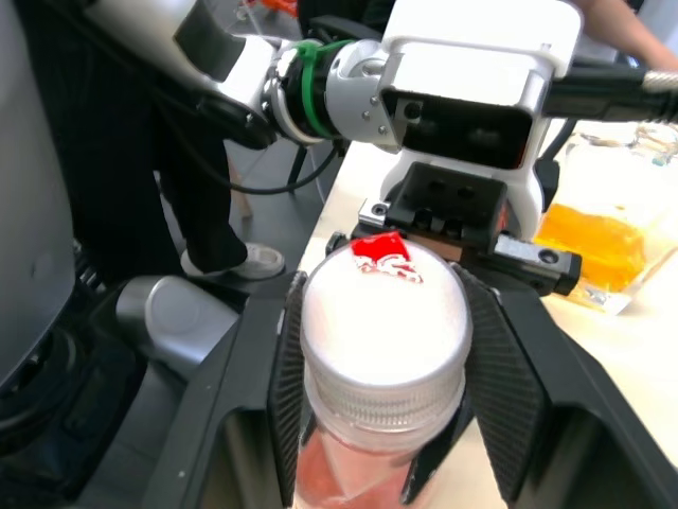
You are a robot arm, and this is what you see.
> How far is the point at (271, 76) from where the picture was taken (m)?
Around 0.271 meters.
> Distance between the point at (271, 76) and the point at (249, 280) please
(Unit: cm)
I'd say 82.4 centimeters.
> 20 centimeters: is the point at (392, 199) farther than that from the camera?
No
